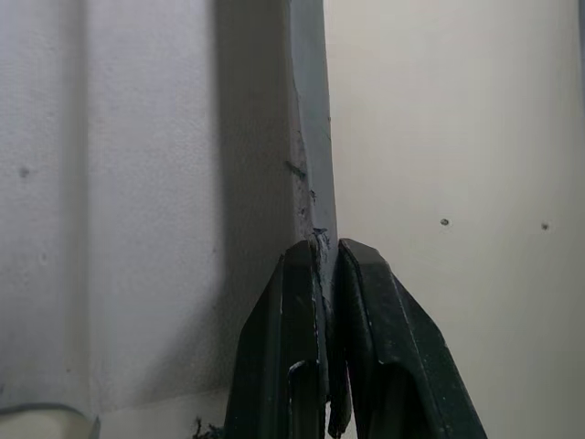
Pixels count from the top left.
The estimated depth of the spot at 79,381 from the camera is 9cm.
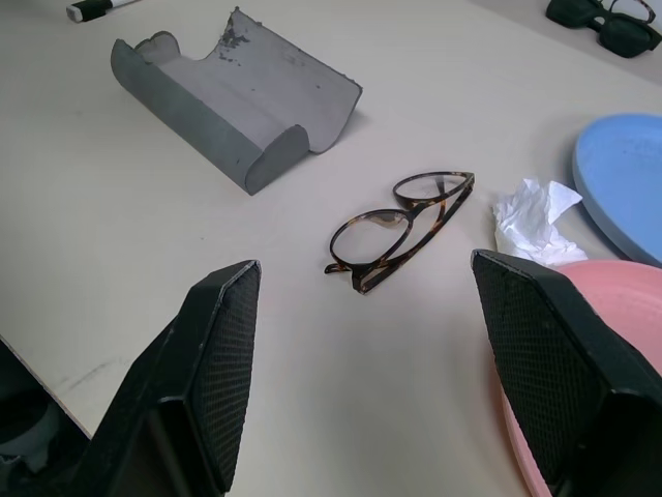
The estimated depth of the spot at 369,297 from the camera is 23cm.
